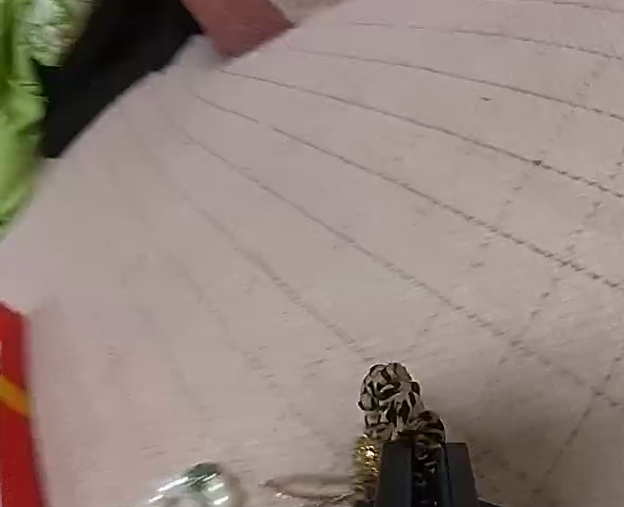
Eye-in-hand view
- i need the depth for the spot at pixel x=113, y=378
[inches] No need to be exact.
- The depth is 13 in.
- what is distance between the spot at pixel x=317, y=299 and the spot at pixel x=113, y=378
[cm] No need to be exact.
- My estimate is 15 cm.
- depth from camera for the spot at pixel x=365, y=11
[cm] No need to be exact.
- About 41 cm from the camera.
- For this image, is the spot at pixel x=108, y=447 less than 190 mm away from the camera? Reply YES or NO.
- NO
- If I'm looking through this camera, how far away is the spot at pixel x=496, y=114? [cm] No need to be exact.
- Around 25 cm.
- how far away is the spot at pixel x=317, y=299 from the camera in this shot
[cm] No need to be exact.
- About 25 cm.
